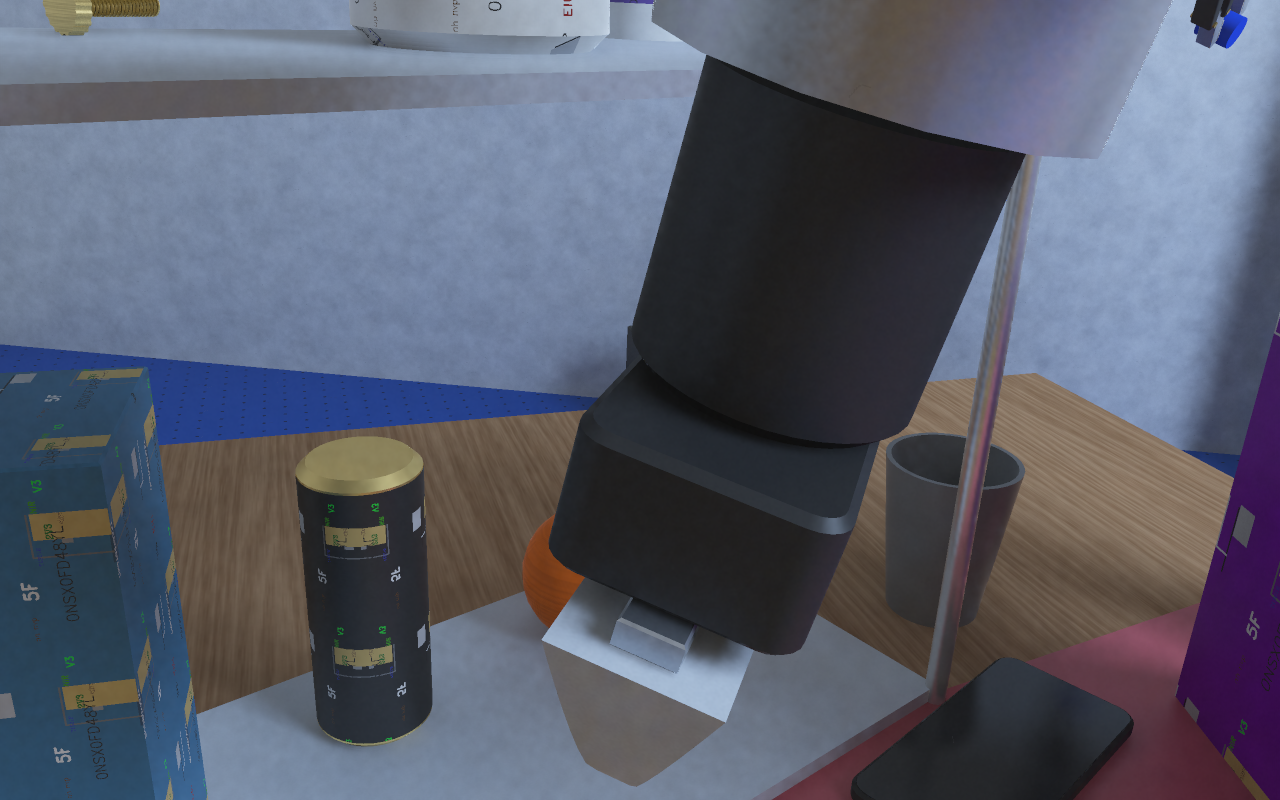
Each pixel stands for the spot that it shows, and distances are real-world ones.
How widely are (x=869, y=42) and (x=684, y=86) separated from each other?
184 millimetres

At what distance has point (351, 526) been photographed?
0.43 metres

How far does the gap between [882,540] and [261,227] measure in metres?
2.60

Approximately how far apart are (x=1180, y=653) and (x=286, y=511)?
552 millimetres

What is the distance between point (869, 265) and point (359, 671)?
1.203ft

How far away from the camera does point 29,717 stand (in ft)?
0.95

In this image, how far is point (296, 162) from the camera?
2847 mm

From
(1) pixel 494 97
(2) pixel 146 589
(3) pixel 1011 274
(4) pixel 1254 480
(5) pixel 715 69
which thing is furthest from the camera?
(4) pixel 1254 480

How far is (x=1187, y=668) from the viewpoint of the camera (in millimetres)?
538

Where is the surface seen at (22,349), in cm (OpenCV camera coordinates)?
(-184.6, -15.1, 314.9)

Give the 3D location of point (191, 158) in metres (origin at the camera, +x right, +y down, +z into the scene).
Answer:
(-1.228, -0.661, 2.885)

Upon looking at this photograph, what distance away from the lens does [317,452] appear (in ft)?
1.49

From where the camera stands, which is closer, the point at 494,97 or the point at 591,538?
the point at 591,538

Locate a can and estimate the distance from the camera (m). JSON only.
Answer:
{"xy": [366, 587], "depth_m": 0.444}

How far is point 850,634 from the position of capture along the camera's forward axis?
1.894 ft

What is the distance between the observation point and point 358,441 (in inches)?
18.31

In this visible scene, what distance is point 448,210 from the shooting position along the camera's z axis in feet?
9.30
